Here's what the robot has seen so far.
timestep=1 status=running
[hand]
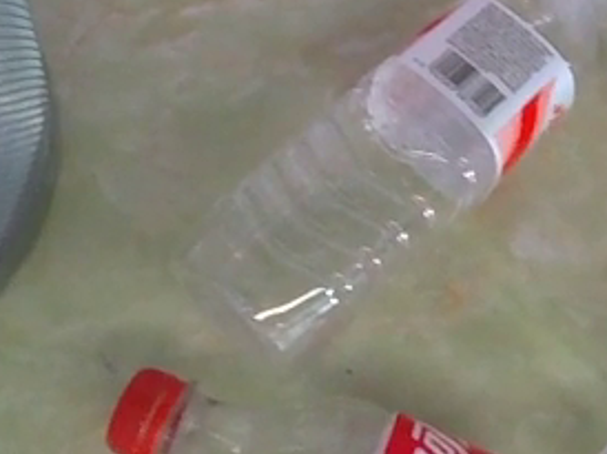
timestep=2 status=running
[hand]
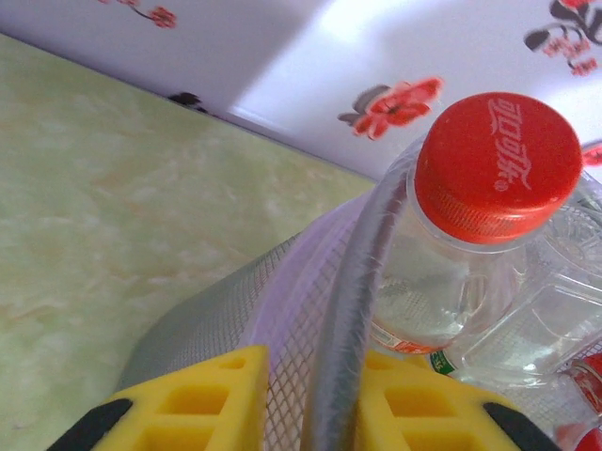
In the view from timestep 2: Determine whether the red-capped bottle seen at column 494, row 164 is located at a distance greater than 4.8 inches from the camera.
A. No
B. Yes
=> A. No
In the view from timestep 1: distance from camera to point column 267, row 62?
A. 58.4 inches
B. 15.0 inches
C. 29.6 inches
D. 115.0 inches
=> B. 15.0 inches
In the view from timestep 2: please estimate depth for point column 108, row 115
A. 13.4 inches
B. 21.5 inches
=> A. 13.4 inches
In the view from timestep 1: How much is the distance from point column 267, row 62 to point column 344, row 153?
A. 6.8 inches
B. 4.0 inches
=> B. 4.0 inches
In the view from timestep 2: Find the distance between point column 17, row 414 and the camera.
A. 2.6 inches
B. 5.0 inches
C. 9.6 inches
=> C. 9.6 inches
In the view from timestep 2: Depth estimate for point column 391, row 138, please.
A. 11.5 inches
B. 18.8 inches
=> B. 18.8 inches
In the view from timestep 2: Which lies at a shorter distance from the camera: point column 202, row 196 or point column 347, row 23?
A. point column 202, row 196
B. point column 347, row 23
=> B. point column 347, row 23
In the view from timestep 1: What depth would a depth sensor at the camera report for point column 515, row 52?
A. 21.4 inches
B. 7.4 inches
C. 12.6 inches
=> C. 12.6 inches
